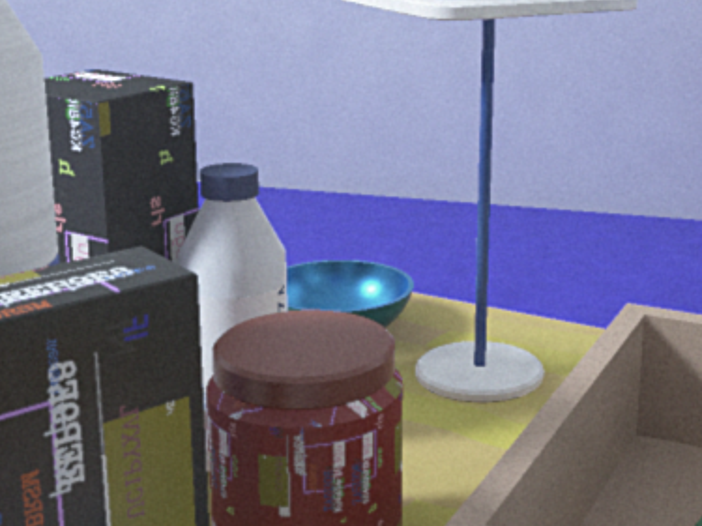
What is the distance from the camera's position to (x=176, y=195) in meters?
0.65

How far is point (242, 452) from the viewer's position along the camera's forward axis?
0.50 m

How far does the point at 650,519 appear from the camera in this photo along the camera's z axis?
56.9cm

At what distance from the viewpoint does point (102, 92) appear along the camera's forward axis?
61.2cm

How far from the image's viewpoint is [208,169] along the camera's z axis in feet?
2.06

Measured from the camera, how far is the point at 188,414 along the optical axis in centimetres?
41.4

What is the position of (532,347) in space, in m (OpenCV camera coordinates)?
(0.121, 0.056, 0.781)

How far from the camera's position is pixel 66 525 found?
396 millimetres

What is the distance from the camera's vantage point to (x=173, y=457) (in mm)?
415

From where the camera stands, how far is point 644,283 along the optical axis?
2.68 m
